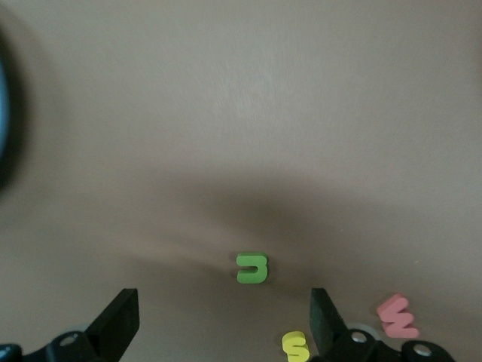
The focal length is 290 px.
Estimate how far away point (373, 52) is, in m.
0.206
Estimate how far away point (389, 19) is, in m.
0.203
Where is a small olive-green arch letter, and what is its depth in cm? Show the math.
Pixel: (252, 269)
Edges: (251, 253), (253, 284)
Span in pixels = √((253 − 251)² + (284 − 253)²) = 31 px
True span ≈ 2.5 cm
Depth = focal length × true span / span in pixels = 290 × 2.5 / 31 = 23.4 cm
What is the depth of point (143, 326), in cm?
25.1
